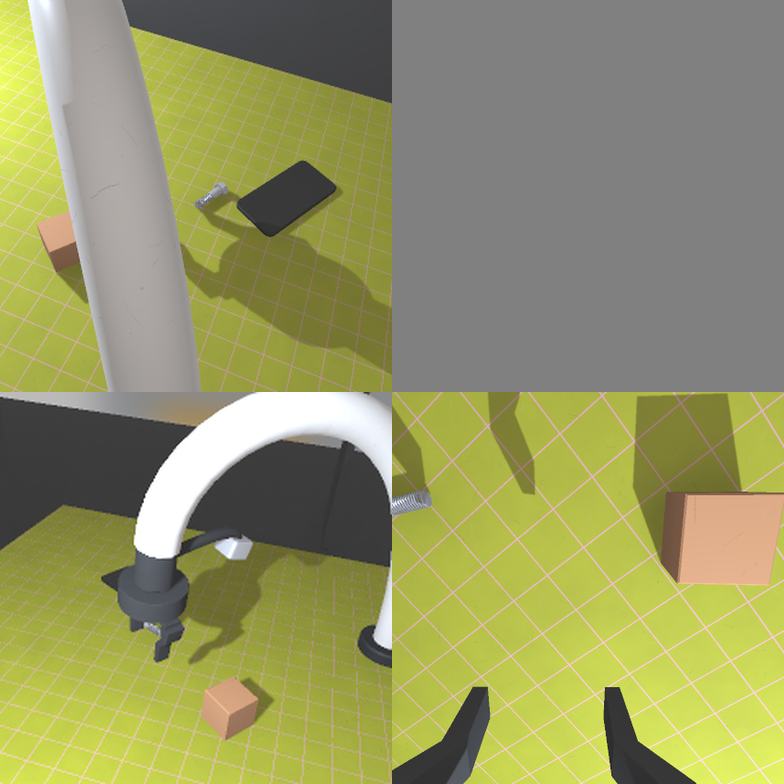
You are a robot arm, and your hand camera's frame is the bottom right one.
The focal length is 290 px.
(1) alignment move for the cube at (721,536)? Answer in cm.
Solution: Right 8.9 cm / up 6.9 cm
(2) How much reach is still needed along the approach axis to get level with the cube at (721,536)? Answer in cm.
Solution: 3.9 cm
